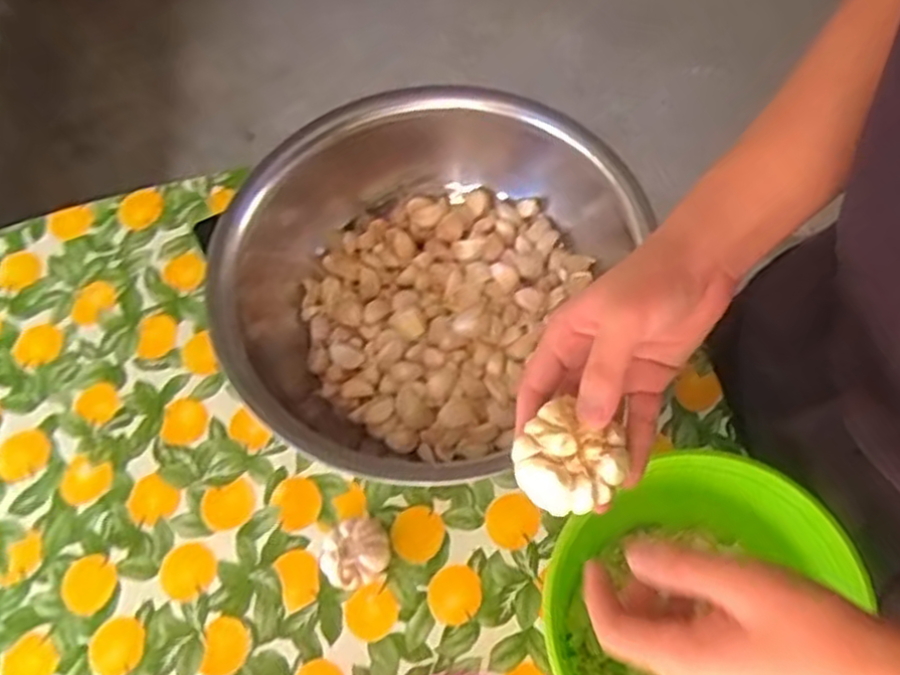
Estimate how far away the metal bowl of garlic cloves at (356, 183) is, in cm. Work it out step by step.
Opposite edges: (522, 97), (305, 456)
Actual span ≈ 38.6 cm
Apparent span = √((522 − 305)² + (456 − 97)²) = 419 px
Focal length ≈ 760 px
Depth = focal length × actual span / apparent span = 760 × 38.6 / 419 = 70.0 cm
